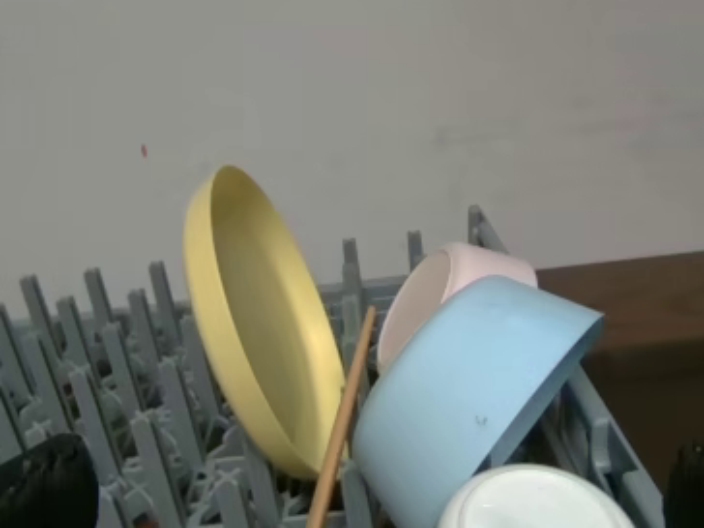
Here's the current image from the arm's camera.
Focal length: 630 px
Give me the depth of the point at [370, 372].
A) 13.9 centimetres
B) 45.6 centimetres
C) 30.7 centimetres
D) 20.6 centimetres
B) 45.6 centimetres
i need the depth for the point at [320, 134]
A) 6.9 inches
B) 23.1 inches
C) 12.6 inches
B) 23.1 inches
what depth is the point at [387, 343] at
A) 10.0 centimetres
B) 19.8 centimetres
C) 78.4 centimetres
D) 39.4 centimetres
D) 39.4 centimetres
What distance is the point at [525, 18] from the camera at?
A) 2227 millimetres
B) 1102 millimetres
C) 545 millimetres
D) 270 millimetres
C) 545 millimetres
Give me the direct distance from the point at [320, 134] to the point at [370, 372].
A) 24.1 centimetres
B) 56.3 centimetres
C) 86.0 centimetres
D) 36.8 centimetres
A) 24.1 centimetres
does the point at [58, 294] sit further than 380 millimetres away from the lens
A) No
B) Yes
B) Yes
